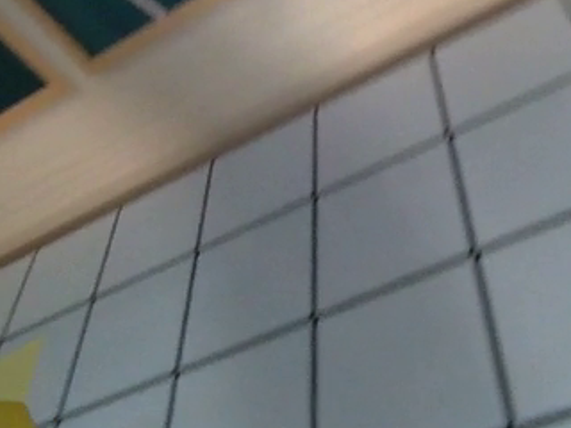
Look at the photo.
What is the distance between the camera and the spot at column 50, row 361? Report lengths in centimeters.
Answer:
The distance between the lens and the spot at column 50, row 361 is 53.8 cm.
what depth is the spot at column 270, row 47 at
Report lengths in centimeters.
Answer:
The spot at column 270, row 47 sits 54.2 cm from the camera.
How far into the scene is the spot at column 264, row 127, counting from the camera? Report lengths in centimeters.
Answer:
Looking through the camera, the spot at column 264, row 127 is about 57.7 cm away.
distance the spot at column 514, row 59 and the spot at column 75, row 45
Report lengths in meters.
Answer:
Straight-line distance, the spot at column 514, row 59 to the spot at column 75, row 45: 0.330 m.
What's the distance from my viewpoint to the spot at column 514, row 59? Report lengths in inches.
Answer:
The range from the camera to the spot at column 514, row 59 is 17.5 in.
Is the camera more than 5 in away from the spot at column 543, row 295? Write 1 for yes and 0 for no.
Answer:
1
